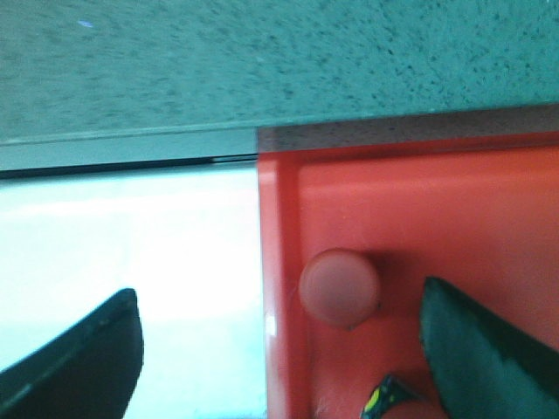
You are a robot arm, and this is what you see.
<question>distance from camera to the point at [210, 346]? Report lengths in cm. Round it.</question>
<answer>27 cm</answer>
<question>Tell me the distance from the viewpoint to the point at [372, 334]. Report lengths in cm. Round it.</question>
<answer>26 cm</answer>
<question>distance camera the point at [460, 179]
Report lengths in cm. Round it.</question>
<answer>27 cm</answer>
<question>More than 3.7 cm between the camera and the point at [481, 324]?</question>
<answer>yes</answer>
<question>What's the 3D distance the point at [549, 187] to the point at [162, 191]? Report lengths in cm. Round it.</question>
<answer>24 cm</answer>
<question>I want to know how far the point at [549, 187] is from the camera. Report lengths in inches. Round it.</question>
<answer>10 in</answer>
